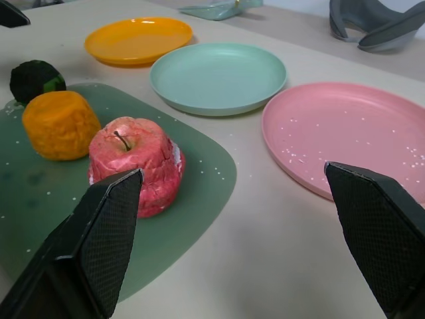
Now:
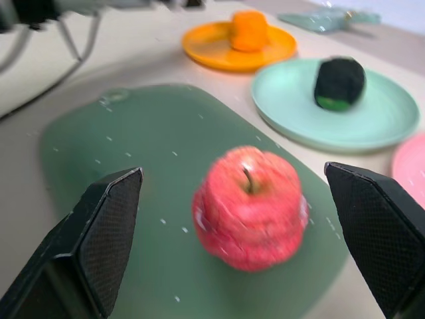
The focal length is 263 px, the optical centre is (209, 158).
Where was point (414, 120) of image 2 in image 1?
[284, 79]
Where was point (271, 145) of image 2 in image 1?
[169, 120]
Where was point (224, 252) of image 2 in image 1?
hidden
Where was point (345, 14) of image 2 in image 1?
[235, 1]
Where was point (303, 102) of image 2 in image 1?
[199, 80]
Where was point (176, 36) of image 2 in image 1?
[81, 41]
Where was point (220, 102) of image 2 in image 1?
[124, 93]
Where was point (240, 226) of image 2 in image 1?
hidden
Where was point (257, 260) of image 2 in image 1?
[143, 204]
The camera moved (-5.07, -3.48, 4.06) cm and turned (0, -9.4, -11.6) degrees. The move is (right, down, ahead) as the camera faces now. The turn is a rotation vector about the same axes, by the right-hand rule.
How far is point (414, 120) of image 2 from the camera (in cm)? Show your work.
In image 1: (284, 79)
Lens distortion: small
With the camera's turn undone = (284, 79) rotated by (0, 9.4, 11.6) degrees = (349, 96)
Shift in x = 349 − 414 = -65 px
Pixels from centre = 349 − 209 = 140 px
Depth = (focal length × move right − pixels from centre × move ahead) ÷ shift = (263 × (-5.07) − 140 × 4.06) ÷ (-65) = (-1333.41 − 568.4) ÷ (-65) = -1901.81 ÷ (-65) = 29.3 cm
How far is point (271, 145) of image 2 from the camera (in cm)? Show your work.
In image 1: (169, 120)
Lens distortion: small
With the camera's turn undone = (169, 120) rotated by (0, 9.4, 11.6) degrees = (221, 117)
Shift in x = 221 − 271 = -50 px
Pixels from centre = 221 − 209 = 12 px
Depth = (focal length × move right − pixels from centre × move ahead) ÷ shift = (263 × (-5.07) − 12 × 4.06) ÷ (-50) = (-1333.41 − 48.72) ÷ (-50) = -1382.13 ÷ (-50) = 27.6 cm
